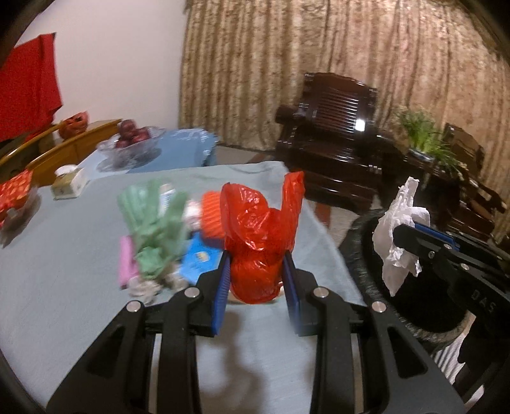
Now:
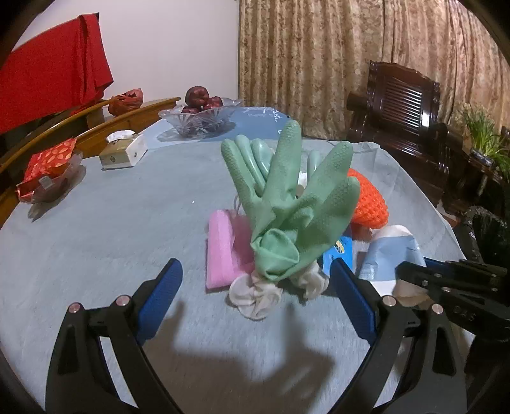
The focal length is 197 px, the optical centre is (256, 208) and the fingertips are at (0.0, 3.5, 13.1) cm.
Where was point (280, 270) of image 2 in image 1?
[150, 272]
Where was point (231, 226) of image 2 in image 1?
[132, 245]
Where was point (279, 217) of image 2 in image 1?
[147, 240]
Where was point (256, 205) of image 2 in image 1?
[136, 233]
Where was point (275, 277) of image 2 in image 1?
[150, 276]
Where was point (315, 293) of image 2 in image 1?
[178, 287]
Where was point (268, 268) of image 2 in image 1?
[144, 271]
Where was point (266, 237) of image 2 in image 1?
[142, 252]
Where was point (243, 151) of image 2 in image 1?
[128, 197]
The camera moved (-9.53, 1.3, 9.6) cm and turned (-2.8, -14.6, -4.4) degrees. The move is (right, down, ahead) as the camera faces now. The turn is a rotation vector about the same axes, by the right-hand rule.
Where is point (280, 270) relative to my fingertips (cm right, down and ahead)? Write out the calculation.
In image 1: (150, 272)
Lens distortion: too large to triangulate
Depth by eye: about 14.1 cm
Right of the camera: about 1.8 cm
Down from the camera: about 4.6 cm
Offset = (right, down, depth) - fingertips = (1.8, 4.6, 14.1) - (0.0, 3.5, 13.1) = (1.8, 1.1, 1.0) cm
Between the fingers? maybe
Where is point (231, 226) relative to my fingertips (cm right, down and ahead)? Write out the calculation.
In image 1: (132, 245)
Lens distortion: too large to triangulate
Depth by eye: about 18.5 cm
Right of the camera = (x - centre x) * depth / focal length = (231 - 256) * 18.5 / 197 = -2.3 cm
Down from the camera = (y - centre y) * depth / focal length = (226 - 208) * 18.5 / 197 = 1.7 cm
Offset = (right, down, depth) - fingertips = (-2.3, 1.7, 18.5) - (0.0, 3.5, 13.1) = (-2.3, -1.8, 5.4) cm
Between the fingers? no
